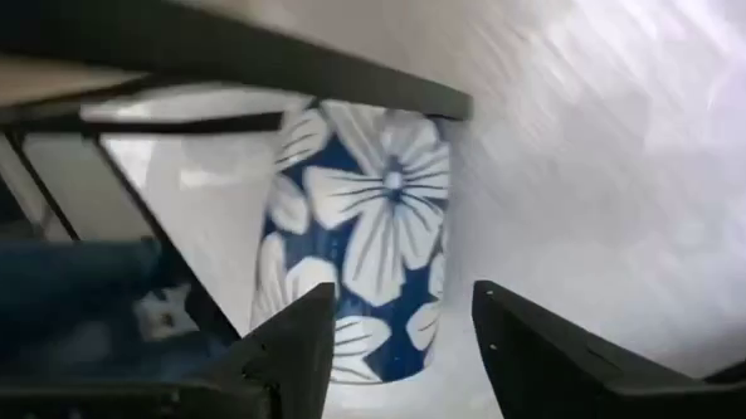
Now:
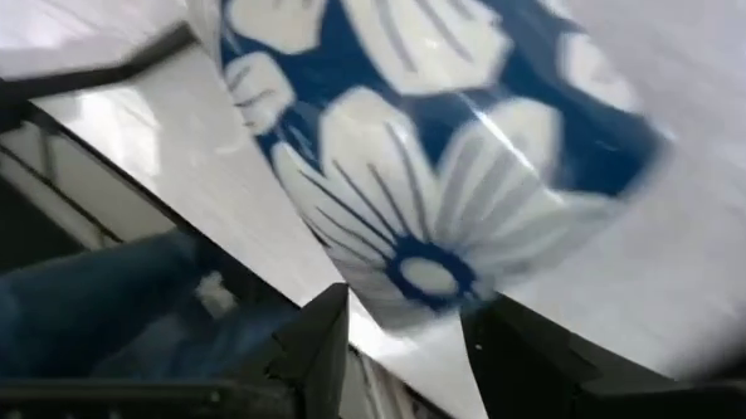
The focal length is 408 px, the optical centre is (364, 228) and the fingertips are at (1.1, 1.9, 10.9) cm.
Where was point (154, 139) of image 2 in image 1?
[152, 149]
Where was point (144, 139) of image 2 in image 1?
[146, 149]
